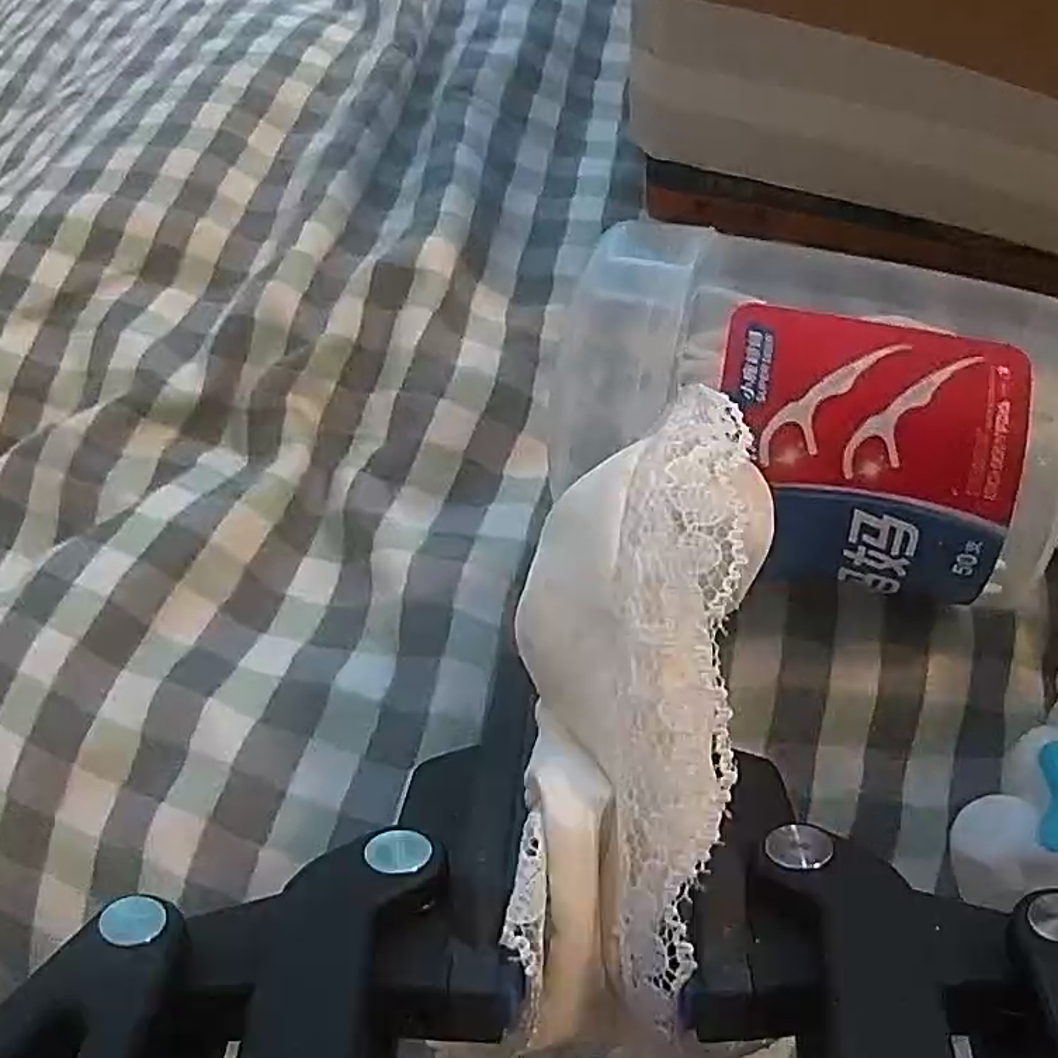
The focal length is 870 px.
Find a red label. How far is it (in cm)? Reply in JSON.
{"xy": [866, 408], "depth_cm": 12.6}
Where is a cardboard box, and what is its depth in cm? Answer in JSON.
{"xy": [1037, 27], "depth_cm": 13.9}
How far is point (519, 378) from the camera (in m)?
0.187
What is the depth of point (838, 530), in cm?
13.3
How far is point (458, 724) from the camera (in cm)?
13.5
